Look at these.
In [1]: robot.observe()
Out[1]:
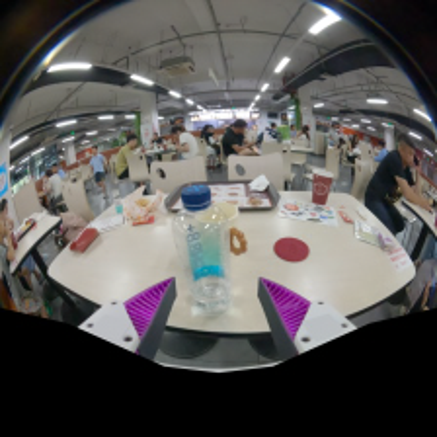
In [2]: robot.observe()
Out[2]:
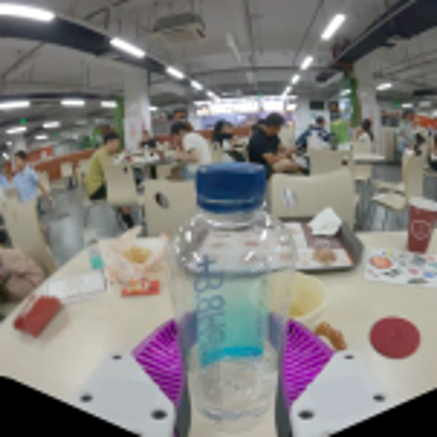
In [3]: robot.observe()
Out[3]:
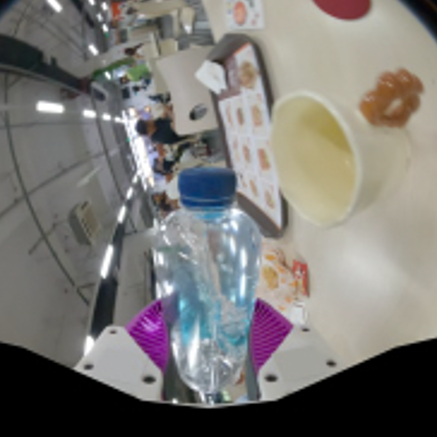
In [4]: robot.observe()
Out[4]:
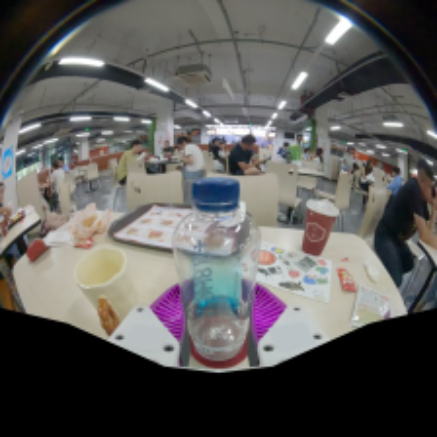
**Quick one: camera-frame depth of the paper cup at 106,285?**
0.16m

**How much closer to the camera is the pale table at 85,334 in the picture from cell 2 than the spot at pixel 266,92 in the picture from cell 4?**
4.34m

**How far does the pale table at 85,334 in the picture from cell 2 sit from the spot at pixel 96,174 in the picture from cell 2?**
2.63m

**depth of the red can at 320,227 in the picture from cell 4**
0.34m

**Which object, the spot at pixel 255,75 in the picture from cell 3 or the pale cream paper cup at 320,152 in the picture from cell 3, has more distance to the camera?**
the spot at pixel 255,75 in the picture from cell 3

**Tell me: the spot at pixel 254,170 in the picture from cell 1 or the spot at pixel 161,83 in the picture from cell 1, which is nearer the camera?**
the spot at pixel 254,170 in the picture from cell 1

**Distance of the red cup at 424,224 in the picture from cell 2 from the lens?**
0.44m

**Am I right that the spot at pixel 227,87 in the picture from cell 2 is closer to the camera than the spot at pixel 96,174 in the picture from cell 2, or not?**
nope

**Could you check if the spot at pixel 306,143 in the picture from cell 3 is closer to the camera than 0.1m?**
nope

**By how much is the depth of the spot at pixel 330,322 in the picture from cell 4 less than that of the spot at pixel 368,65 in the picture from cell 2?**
4.59m

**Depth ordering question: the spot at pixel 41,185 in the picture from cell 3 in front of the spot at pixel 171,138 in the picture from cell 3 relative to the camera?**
nope

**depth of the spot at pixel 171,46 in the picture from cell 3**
1.97m

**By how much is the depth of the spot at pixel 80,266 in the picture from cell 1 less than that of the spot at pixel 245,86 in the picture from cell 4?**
4.03m

